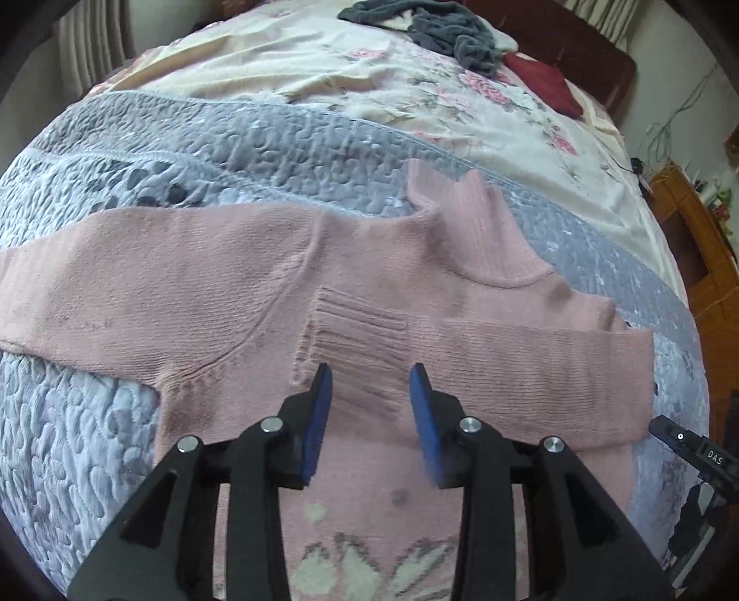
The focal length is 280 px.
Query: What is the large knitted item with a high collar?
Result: It is a sweater with a turtleneck-style collar.
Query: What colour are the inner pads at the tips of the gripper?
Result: The pads at the gripper's tips are blue.
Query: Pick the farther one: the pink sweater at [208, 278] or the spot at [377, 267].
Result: The spot at [377, 267].
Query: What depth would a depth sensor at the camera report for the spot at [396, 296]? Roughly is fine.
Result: Approximately 9 inches.
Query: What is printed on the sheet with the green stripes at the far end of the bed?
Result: The sheet at the far end of the bed has no green stripes; it is cream with a pink floral print.
